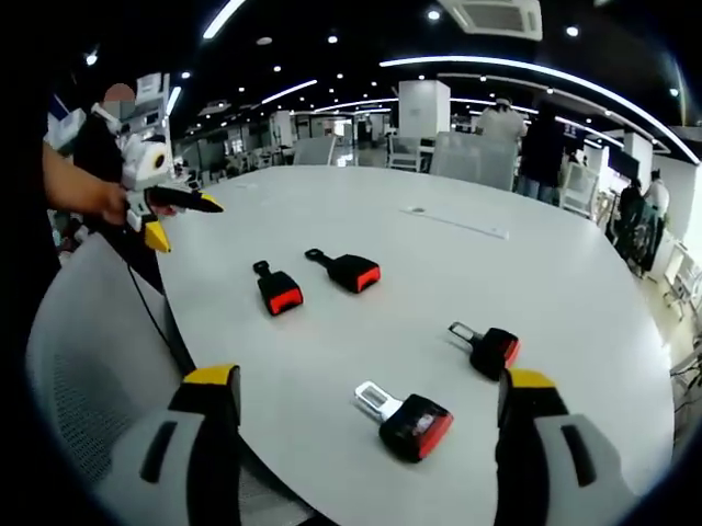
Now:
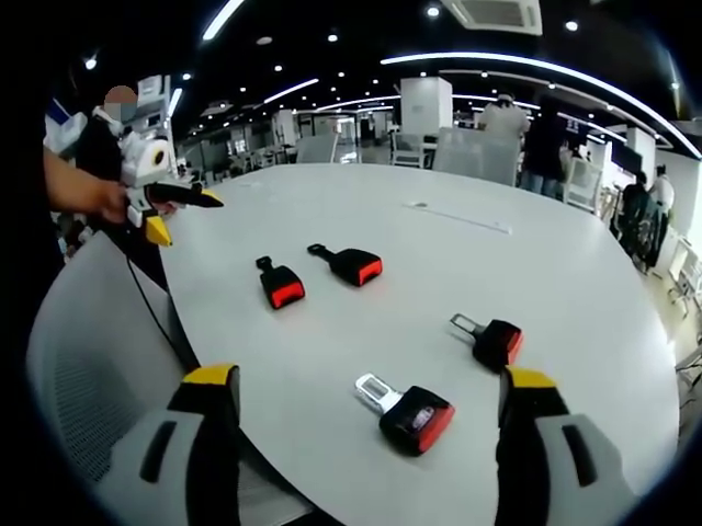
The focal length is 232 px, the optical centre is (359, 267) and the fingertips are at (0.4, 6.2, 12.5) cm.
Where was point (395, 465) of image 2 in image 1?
[394, 471]
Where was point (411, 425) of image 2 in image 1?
[410, 433]
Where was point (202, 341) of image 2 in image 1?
[199, 346]
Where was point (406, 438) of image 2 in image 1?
[405, 445]
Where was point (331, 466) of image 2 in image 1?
[331, 471]
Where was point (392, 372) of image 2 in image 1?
[390, 379]
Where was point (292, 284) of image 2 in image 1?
[290, 290]
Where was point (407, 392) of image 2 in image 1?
[406, 400]
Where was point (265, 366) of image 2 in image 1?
[263, 372]
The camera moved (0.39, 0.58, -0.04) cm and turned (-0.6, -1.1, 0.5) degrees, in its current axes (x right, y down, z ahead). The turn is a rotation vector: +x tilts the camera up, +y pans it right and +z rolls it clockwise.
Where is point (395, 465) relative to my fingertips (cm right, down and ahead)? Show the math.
Match in image 1: (394, 471)
Lens distortion: too large to triangulate
Depth ≈ 13.0 cm
Right of the camera ≈ 2.8 cm
Down from the camera ≈ 15.4 cm
From the fingertips = (right, down, depth) − fingertips = (2.8, 15.4, 13.0) − (0.4, 6.2, 12.5) = (2.4, 9.2, 0.5) cm
Between the fingers? no
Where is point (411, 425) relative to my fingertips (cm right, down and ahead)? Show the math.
Match in image 1: (410, 433)
Lens distortion: too large to triangulate
Depth ≈ 13.8 cm
Right of the camera ≈ 3.8 cm
Down from the camera ≈ 11.6 cm
From the fingertips = (right, down, depth) − fingertips = (3.8, 11.6, 13.8) − (0.4, 6.2, 12.5) = (3.4, 5.4, 1.3) cm
Between the fingers? no
